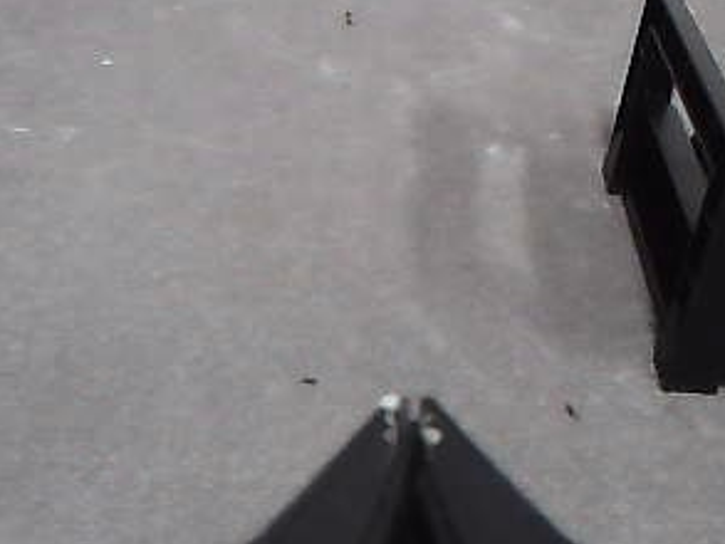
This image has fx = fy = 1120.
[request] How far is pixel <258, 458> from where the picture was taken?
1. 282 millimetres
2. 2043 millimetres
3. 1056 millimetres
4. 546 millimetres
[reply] 1. 282 millimetres
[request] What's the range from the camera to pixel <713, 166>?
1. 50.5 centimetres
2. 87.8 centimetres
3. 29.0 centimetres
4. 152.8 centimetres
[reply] 3. 29.0 centimetres
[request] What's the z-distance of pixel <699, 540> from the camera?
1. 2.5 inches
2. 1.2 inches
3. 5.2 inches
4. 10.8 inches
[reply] 4. 10.8 inches
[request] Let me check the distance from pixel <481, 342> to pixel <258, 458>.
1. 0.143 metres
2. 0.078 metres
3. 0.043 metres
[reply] 2. 0.078 metres
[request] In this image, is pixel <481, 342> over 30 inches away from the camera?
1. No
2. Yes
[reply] 1. No
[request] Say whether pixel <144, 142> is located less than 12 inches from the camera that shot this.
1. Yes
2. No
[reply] 2. No
